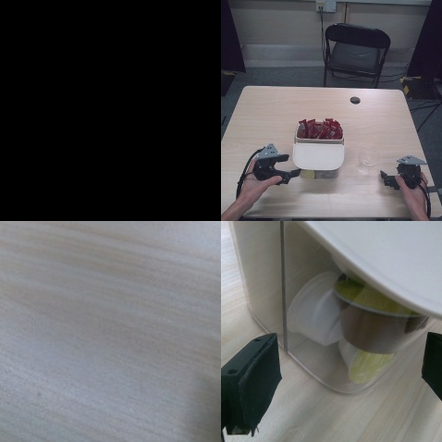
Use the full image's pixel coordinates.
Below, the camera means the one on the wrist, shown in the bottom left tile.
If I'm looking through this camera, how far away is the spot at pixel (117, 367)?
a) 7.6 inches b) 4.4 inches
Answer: b
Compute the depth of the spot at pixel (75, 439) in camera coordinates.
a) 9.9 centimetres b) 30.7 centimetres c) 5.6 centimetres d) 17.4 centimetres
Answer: a
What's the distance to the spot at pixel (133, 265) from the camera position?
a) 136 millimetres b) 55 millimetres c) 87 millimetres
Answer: a
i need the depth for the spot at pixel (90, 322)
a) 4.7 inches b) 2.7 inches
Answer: a
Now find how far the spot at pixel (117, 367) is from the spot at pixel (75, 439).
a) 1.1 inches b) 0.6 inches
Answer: a
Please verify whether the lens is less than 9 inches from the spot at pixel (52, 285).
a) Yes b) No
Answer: a
